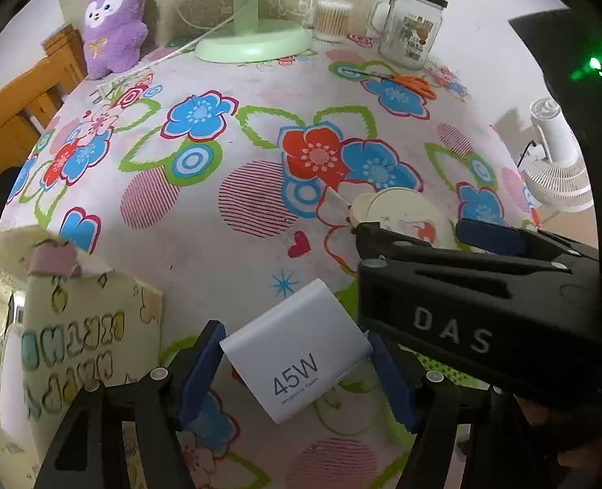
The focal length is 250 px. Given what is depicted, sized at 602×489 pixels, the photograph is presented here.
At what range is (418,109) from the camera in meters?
0.232

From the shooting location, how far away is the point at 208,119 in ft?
0.645

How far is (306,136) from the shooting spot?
7.60 inches

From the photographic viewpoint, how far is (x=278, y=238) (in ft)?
0.507

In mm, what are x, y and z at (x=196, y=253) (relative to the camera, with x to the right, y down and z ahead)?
(-65, 5, 146)

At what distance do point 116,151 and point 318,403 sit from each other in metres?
0.268

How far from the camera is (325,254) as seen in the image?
0.153 metres

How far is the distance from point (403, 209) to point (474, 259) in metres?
0.102

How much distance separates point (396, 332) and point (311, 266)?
90 mm

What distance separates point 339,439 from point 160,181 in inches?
8.50

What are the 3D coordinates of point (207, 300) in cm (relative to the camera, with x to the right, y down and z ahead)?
(-5.5, 3.2, 13.5)

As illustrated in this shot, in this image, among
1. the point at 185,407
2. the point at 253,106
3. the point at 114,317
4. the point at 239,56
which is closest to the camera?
the point at 185,407

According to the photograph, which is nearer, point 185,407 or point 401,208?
point 185,407

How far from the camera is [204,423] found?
4.17 inches

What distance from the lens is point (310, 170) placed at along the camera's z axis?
0.585 ft

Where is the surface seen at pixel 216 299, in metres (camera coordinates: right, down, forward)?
(-0.049, 0.032, 0.136)

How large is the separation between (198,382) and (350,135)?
20.6cm

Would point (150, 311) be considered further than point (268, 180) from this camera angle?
No

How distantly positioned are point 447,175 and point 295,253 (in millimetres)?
160

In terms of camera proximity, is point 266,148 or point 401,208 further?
point 266,148

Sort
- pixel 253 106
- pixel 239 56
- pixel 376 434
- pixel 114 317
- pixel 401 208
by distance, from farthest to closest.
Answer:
pixel 239 56
pixel 253 106
pixel 401 208
pixel 376 434
pixel 114 317

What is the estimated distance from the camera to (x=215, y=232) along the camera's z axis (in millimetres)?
153

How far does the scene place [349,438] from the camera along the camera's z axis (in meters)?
0.109
